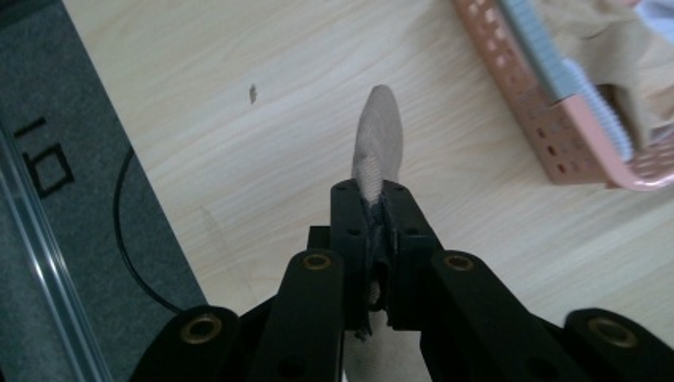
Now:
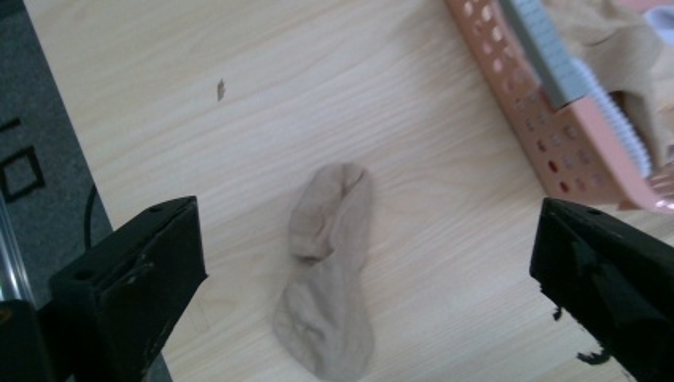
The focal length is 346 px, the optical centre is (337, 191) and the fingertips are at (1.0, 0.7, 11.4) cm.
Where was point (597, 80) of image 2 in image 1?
[587, 77]
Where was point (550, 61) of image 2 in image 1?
[544, 64]
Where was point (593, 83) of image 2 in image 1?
[583, 80]
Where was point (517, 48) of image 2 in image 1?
[517, 49]
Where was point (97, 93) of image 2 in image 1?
[146, 101]
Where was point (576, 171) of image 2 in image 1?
[570, 154]
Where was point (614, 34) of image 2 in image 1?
[606, 28]
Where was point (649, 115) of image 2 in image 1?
[633, 104]
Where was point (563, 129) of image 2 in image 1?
[559, 119]
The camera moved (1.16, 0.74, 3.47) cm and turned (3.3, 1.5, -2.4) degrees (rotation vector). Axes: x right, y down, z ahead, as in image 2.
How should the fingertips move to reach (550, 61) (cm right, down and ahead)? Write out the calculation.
Match in image 1: (544, 64)
Lens distortion: small
Without the rotation = (544, 64) rotated by (-3.3, -1.5, 2.4) degrees = (533, 96)
Shift in y = 96 - 61 = 35 px
Pixels from centre = 96 - 191 = -95 px
Depth = (focal length * move down - pixels from centre * move ahead) / shift = (346 * 0.74 - (-95) * 3.47) / 35 = (256.04 - (-329.65)) / 35 = 585.69 / 35 = 16.7 cm
Right of the camera = (x - centre x) * depth / focal length = (550 - 337) * 16.7 / 346 = 10.3 cm
Down from the camera = (y - centre y) * depth / focal length = (61 - 191) * 16.7 / 346 = -6.3 cm
Offset = (right, down, depth) - fingertips = (10.3, -6.3, 16.7) - (1.0, 0.7, 11.4) = (9.3, -7.0, 5.3) cm
Between the fingers? no
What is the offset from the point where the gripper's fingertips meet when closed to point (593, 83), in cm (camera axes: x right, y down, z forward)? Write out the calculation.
Match in image 1: (583, 80)
Lens distortion: small
Without the rotation = (583, 80) rotated by (-3.3, -1.5, 2.4) degrees = (570, 113)
Shift in y = 113 - 83 = 30 px
Pixels from centre = 113 - 191 = -78 px
Depth = (focal length * move down - pixels from centre * move ahead) / shift = (346 * 0.74 - (-78) * 3.47) / 30 = (256.04 - (-270.66)) / 30 = 526.7 / 30 = 17.6 cm
Right of the camera: about 13.2 cm
Down from the camera: about -5.5 cm
Offset = (right, down, depth) - fingertips = (13.2, -5.5, 17.6) - (1.0, 0.7, 11.4) = (12.2, -6.2, 6.2) cm
Between the fingers? no
